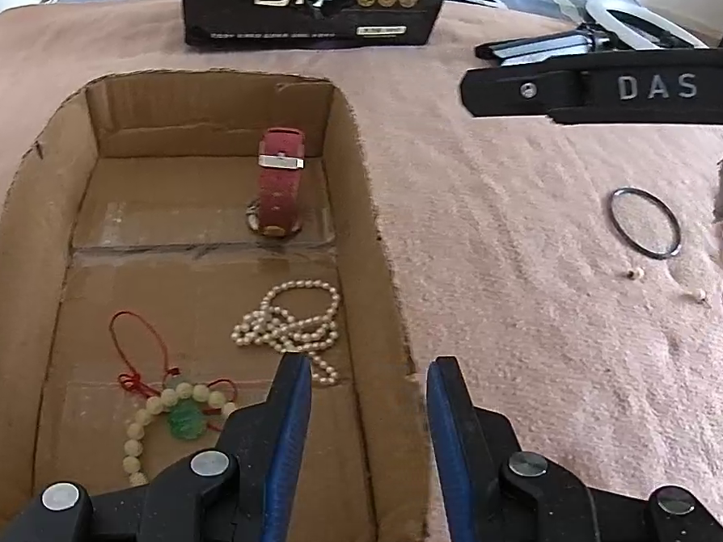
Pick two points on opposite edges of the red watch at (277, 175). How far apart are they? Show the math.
True size: about 5.8 cm
Edge pixels: (273, 238), (281, 125)
Apparent size = sqrt((281 - 273)^2 + (238 - 125)^2) = 113 px
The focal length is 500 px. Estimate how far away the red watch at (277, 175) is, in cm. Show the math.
Depth = focal length * true size / apparent size = 500 * 5.8 / 113 = 25.7 cm
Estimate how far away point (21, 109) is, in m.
0.32
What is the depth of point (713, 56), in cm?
9.5
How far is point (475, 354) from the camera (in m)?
0.26
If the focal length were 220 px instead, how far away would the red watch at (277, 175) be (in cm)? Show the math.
Depth = focal length * true size / apparent size = 220 * 5.8 / 113 = 11.3 cm
